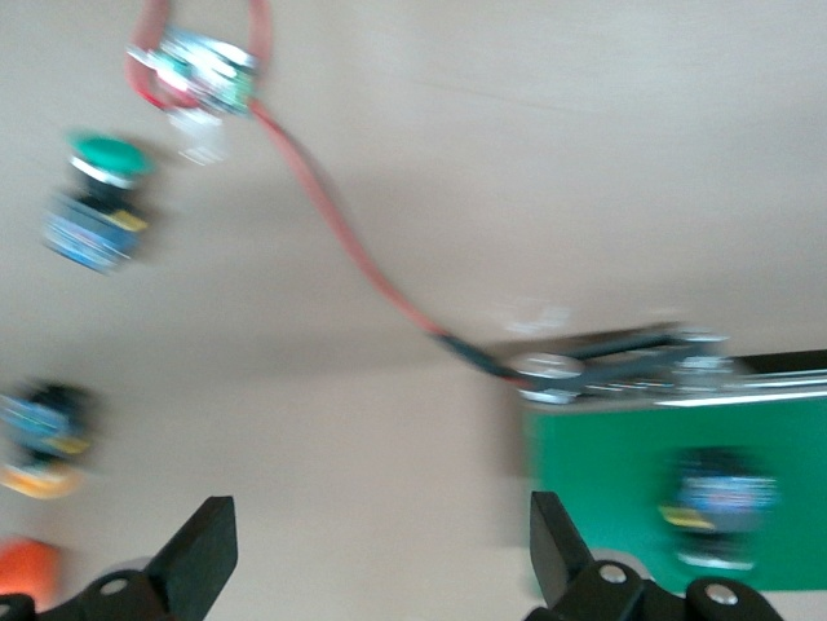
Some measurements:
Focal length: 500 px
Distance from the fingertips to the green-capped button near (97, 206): 271 mm.
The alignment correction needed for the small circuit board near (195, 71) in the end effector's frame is 120 mm left and 194 mm up.
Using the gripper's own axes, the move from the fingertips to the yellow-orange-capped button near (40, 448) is 272 mm left, 55 mm down and 203 mm forward.
